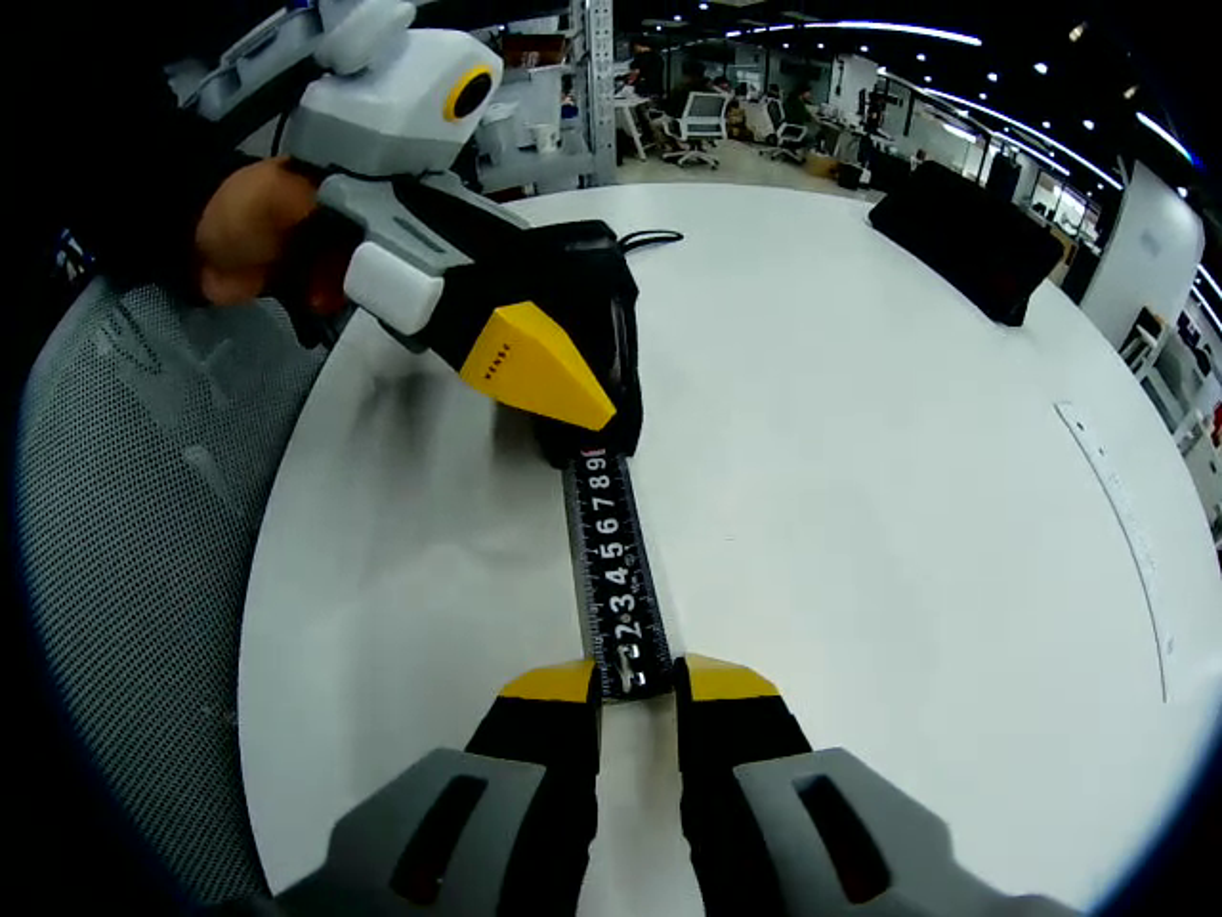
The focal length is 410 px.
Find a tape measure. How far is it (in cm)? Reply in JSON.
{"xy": [621, 616], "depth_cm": 12.0}
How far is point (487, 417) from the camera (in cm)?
19.2
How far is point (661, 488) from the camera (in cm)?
16.5
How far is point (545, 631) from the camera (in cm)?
13.2
